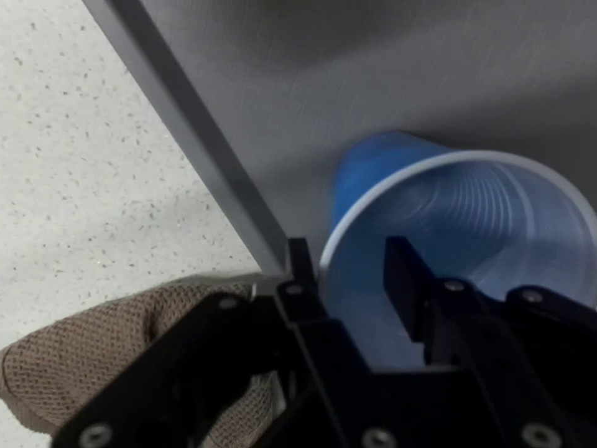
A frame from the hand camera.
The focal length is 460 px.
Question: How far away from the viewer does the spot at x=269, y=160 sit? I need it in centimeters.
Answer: Estimated at 25.4 centimeters.

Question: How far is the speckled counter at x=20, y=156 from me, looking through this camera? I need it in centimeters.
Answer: I'd say 24.6 centimeters.

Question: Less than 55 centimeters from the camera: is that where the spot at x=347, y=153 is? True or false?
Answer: True.

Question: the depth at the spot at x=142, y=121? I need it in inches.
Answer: Somewhere near 9.5 inches.

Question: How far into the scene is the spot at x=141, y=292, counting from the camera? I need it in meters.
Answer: 0.257 meters.

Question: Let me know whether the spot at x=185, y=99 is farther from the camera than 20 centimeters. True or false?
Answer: True.

